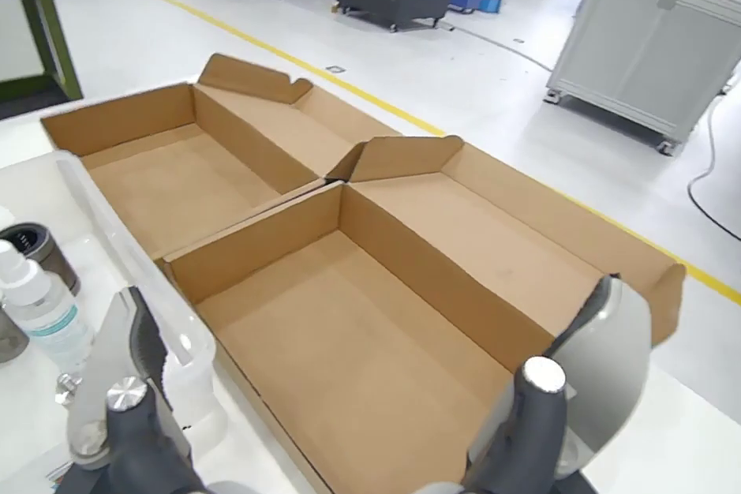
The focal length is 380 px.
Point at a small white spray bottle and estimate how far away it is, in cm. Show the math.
Location: (39, 303)
Edges: (16, 322), (61, 280)
Size in the image = sqrt((61 - 16)^2 + (322 - 280)^2) = 62 px
True size: about 4.0 cm
Depth = focal length * true size / size in the image = 380 * 4.0 / 62 = 24.5 cm
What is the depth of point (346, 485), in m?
0.273
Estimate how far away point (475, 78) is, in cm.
241.3
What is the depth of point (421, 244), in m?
0.381
